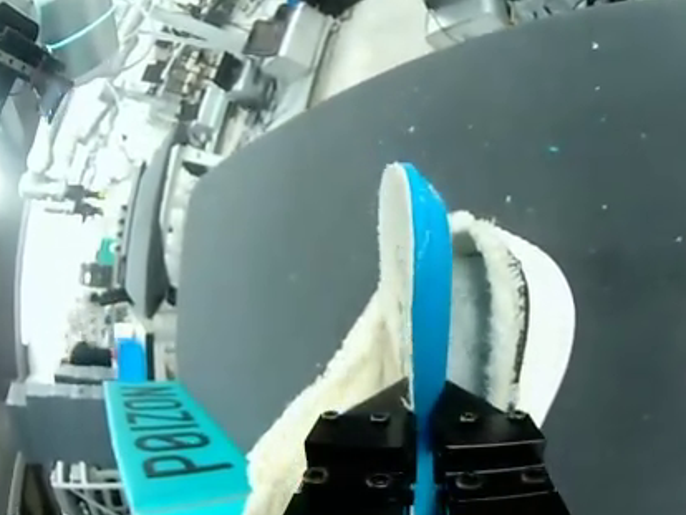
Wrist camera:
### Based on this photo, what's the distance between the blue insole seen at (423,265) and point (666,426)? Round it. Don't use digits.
Twelve centimetres.

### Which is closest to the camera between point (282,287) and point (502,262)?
Point (502,262).

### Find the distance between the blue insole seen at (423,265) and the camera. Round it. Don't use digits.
Nine centimetres.

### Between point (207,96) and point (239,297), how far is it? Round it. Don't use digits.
Two hundred ninety-nine centimetres.

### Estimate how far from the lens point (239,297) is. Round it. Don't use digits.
Thirty-eight centimetres.

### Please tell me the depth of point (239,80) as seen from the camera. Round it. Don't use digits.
Two hundred one centimetres.

